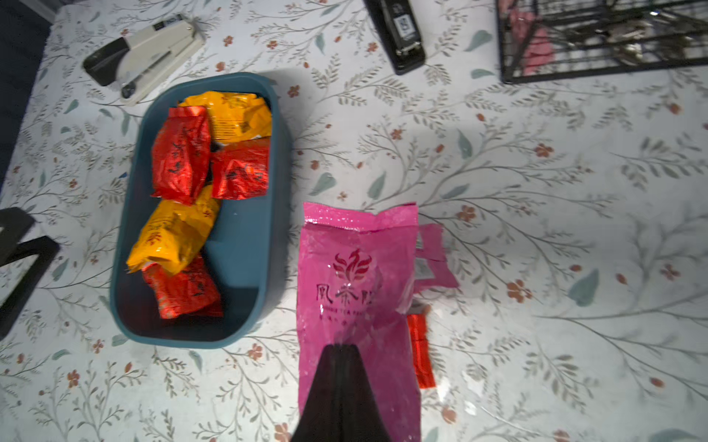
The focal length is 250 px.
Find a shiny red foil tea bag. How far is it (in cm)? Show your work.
Location: (183, 141)
Endpoints: (179, 202), (182, 107)
Size in pixels = sqrt((182 - 179)^2 + (202 - 107)^2) = 95 px
Actual size: about 9.8 cm
Depth = focal length * actual size / size in pixels = 250 * 9.8 / 95 = 25.8 cm
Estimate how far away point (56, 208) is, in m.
0.368
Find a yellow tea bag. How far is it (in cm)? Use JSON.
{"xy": [175, 231], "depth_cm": 24.5}
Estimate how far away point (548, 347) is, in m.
0.208
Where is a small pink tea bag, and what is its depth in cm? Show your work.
Location: (433, 275)
Endpoints: (428, 224), (436, 286)
Size in pixels = sqrt((436 - 428)^2 + (286 - 224)^2) = 63 px
Actual size: about 5.1 cm
Depth = focal length * actual size / size in pixels = 250 * 5.1 / 63 = 20.2 cm
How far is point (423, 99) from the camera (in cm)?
27.7
